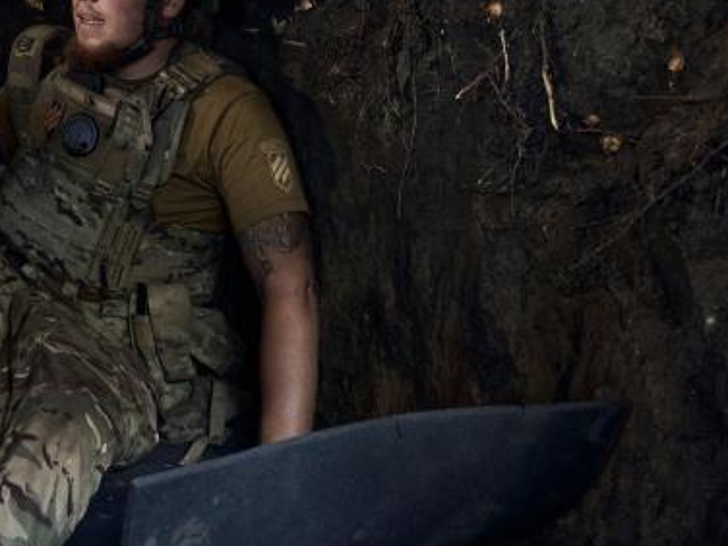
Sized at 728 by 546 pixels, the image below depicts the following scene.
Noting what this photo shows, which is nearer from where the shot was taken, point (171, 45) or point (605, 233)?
point (605, 233)

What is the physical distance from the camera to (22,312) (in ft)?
13.2

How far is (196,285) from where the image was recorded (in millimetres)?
4144

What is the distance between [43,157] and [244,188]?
562 millimetres

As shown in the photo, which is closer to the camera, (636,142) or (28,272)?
(636,142)

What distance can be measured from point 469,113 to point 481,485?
878 millimetres

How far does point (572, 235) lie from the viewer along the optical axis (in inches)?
131

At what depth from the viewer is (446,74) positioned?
361 cm

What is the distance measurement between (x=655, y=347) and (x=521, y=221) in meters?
0.47

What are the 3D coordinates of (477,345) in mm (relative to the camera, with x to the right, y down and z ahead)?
(264, 172, 3606)

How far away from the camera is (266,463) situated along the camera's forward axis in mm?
3020

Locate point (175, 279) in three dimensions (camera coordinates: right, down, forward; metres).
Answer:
(-0.51, 0.02, 4.12)

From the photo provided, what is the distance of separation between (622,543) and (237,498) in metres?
0.79

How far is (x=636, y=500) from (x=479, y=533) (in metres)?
0.38

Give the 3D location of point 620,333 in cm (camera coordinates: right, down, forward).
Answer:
(53, 13, 320)

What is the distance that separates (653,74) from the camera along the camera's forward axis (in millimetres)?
3173

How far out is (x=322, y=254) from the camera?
4.11m

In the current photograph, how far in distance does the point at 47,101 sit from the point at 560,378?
161cm

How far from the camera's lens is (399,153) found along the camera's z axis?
3765mm

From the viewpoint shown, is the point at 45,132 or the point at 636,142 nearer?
the point at 636,142

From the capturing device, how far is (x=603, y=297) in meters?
3.26
